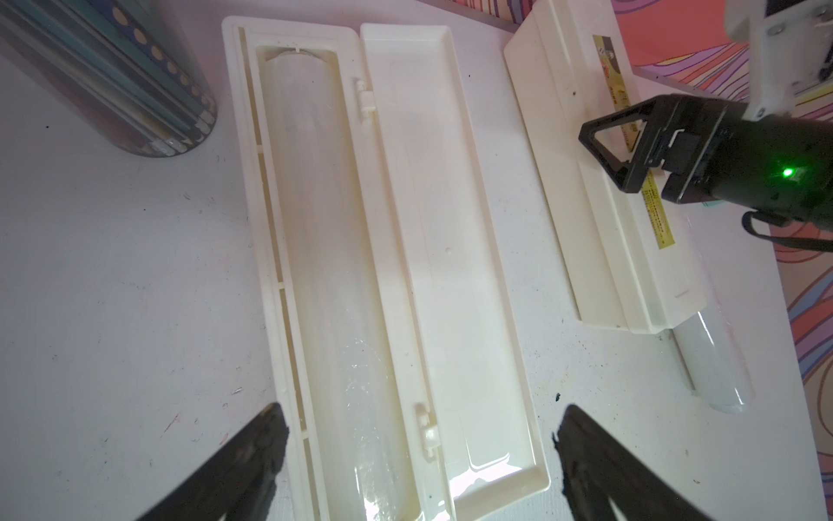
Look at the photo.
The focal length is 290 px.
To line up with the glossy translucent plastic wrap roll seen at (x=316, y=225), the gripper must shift left.
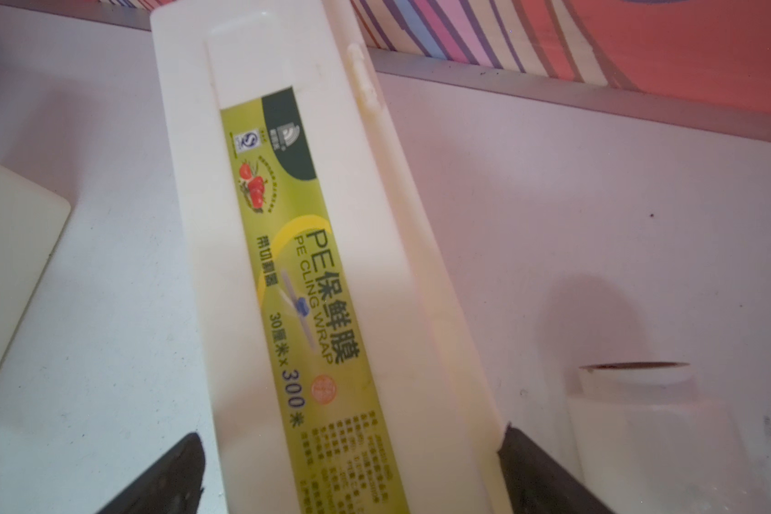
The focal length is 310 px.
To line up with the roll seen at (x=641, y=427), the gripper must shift right.
